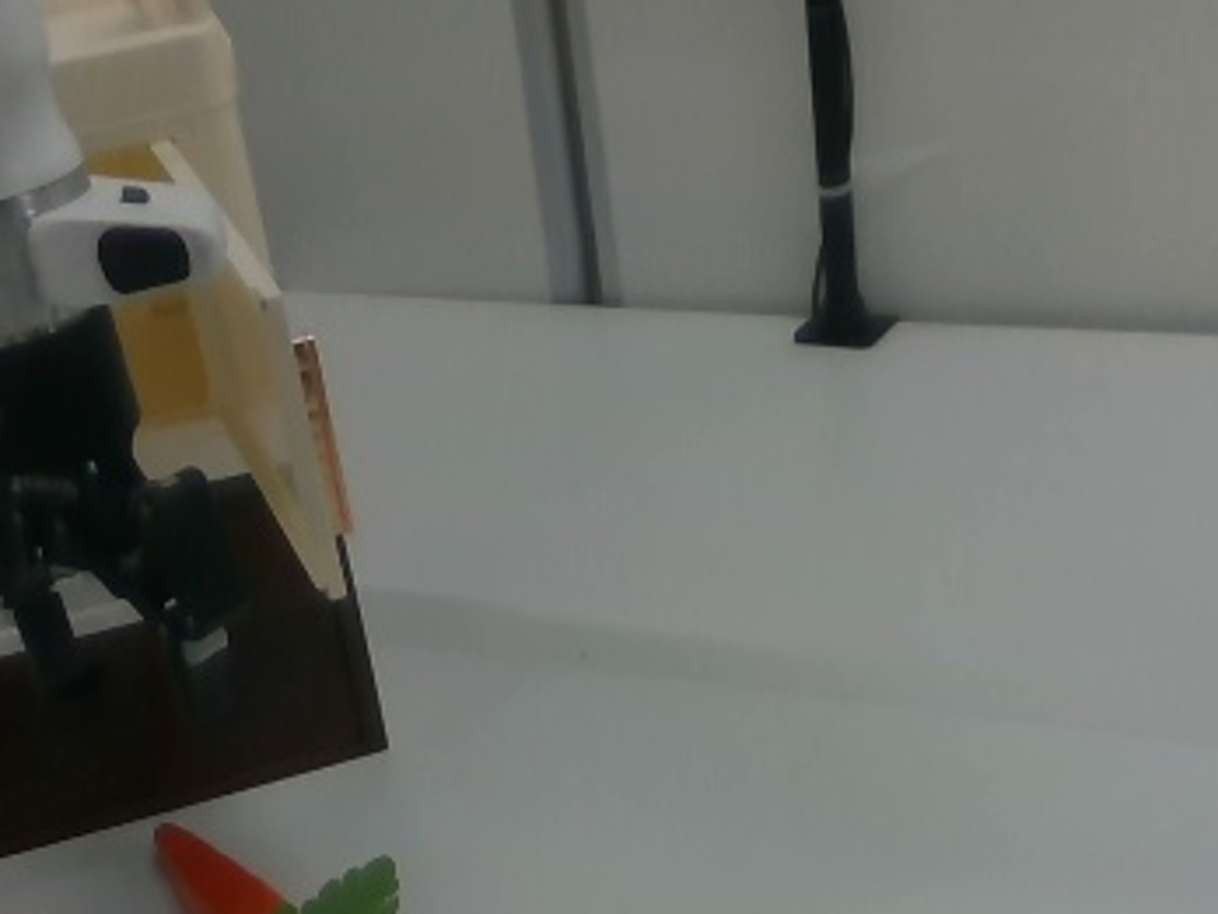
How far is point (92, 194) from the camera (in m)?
0.79
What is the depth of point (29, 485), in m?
0.85
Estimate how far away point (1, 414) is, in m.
0.80
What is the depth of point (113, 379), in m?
0.82
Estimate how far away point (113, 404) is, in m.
0.82
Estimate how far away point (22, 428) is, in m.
0.80
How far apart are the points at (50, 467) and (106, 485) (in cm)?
2.3
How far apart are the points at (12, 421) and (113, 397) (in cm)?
4.1
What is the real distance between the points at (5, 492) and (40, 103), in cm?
16.2
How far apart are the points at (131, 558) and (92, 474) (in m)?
0.04
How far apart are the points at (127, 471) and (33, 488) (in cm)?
4.6
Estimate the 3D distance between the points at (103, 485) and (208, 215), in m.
0.11
